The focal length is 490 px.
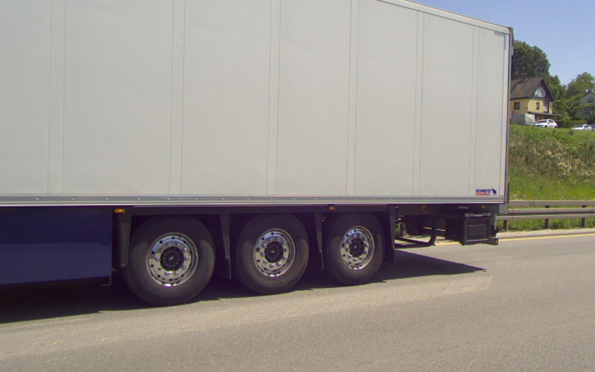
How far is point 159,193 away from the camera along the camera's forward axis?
5415 mm

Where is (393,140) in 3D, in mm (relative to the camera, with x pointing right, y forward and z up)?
(1398, 7027, 640)

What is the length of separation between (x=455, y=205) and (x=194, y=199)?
484 cm

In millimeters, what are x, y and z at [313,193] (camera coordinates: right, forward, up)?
(216, 6468, -90)

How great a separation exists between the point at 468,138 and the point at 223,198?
4.21m

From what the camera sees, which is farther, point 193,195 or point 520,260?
point 520,260

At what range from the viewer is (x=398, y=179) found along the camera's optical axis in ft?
23.3

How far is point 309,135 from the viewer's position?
6.31m

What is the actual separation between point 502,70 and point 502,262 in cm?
321

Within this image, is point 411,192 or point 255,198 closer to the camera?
point 255,198

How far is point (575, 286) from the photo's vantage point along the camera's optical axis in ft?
22.6

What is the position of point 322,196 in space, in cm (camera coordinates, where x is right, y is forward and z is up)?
(33, 648, -14)

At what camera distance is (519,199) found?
27.8 feet

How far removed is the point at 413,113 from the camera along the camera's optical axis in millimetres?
7168

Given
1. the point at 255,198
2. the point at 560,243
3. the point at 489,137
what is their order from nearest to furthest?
the point at 255,198 < the point at 489,137 < the point at 560,243

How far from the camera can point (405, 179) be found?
283 inches

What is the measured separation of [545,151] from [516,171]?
30300 millimetres

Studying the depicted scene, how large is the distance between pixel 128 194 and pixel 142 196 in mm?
152

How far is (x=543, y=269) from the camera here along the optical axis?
8.13 meters

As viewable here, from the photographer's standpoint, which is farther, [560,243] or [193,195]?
[560,243]

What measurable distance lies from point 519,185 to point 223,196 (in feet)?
17.9

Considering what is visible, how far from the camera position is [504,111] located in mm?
8186

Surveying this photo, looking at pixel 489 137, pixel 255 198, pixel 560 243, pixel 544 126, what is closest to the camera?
pixel 255 198
